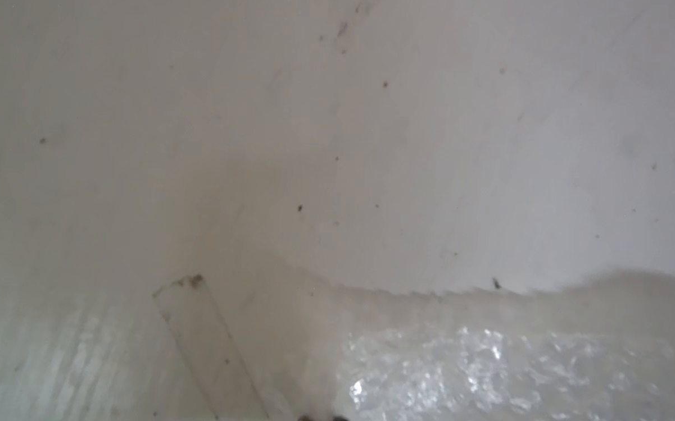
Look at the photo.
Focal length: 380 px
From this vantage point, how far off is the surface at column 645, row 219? The surface at column 645, row 219 sits about 0.12 m away.
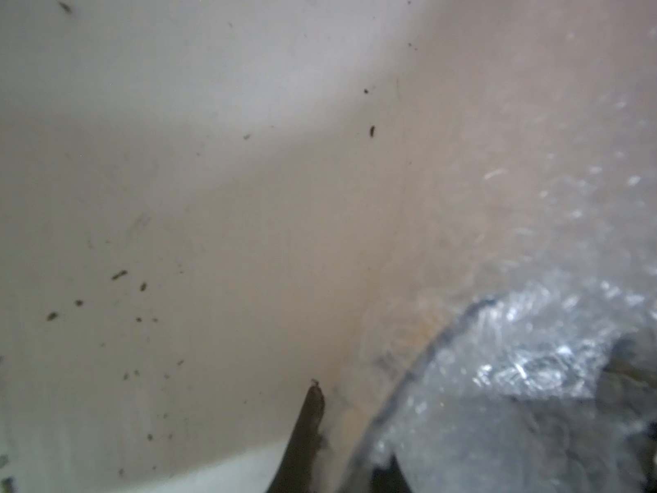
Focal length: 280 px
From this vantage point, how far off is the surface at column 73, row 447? The surface at column 73, row 447 sits about 0.08 m away.
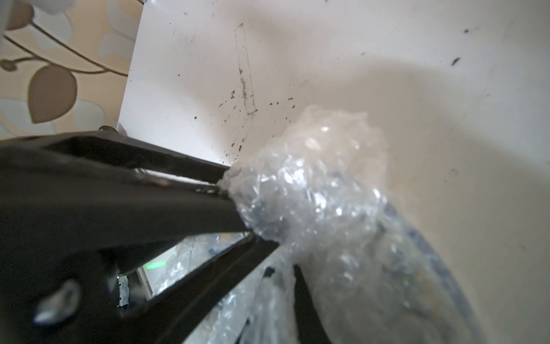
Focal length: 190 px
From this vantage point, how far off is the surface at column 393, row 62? The surface at column 393, row 62 sits about 0.10 m away.
